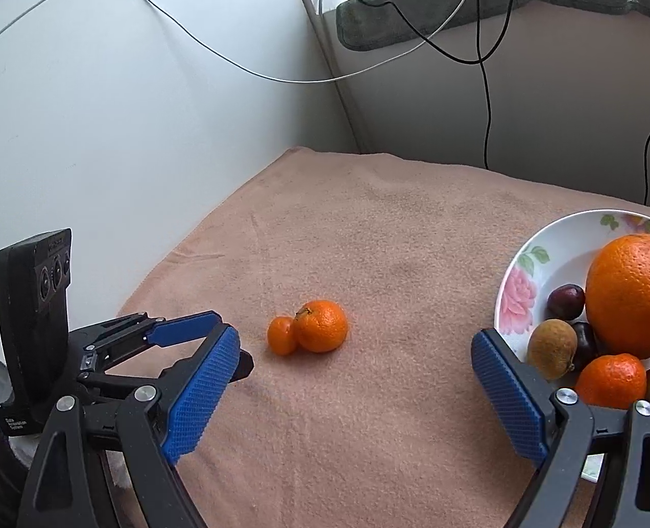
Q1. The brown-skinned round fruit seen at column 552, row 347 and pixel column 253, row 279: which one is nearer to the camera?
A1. brown-skinned round fruit seen at column 552, row 347

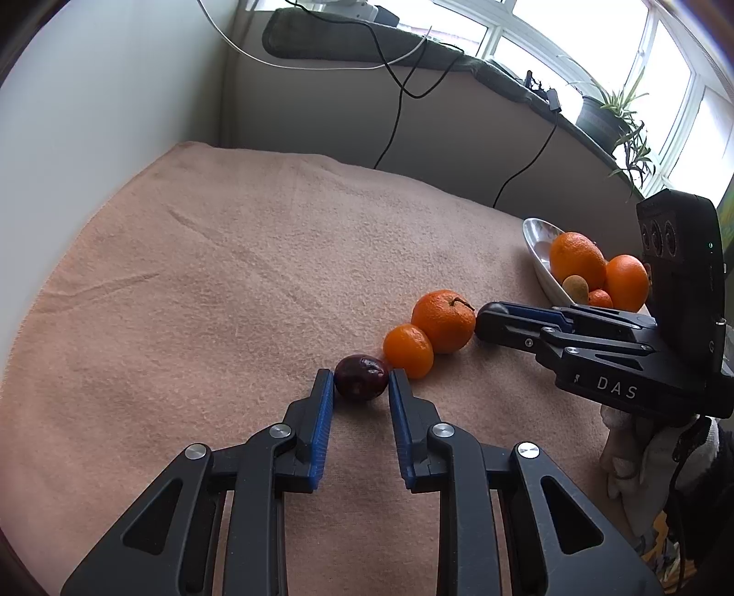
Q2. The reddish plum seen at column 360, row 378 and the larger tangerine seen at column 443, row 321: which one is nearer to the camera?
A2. reddish plum

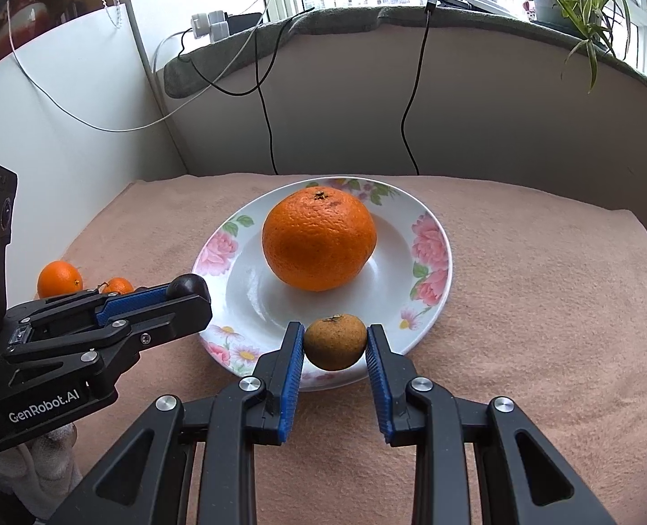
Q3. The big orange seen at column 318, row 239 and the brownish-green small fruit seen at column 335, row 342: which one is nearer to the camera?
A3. brownish-green small fruit

